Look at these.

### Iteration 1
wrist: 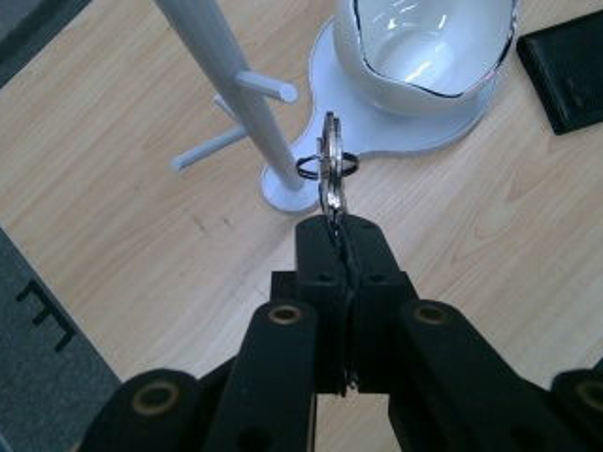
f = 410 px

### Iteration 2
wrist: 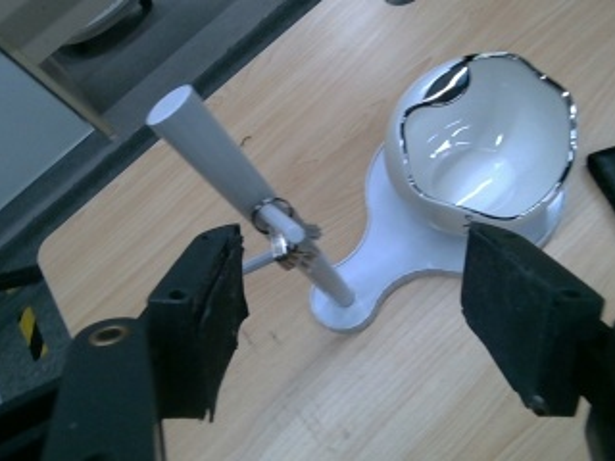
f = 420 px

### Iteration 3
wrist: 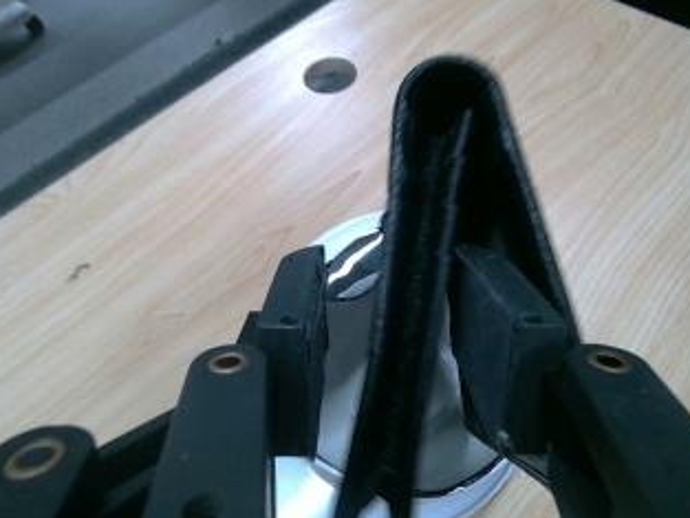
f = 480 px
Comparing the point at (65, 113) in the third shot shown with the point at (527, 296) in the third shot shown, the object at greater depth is the point at (65, 113) in the third shot shown.
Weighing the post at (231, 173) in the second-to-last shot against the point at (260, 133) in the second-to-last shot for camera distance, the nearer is the post at (231, 173) in the second-to-last shot.
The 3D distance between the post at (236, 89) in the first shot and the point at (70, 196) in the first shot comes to 293 millimetres.
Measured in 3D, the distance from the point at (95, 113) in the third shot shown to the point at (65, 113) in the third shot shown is 96 millimetres.
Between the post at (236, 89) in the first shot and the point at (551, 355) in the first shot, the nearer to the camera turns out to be the post at (236, 89) in the first shot.
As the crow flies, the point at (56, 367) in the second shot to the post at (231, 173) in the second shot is 1278 millimetres.
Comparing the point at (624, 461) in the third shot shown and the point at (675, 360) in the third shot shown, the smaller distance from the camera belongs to the point at (624, 461) in the third shot shown.
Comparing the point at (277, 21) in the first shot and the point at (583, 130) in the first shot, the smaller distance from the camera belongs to the point at (583, 130) in the first shot.
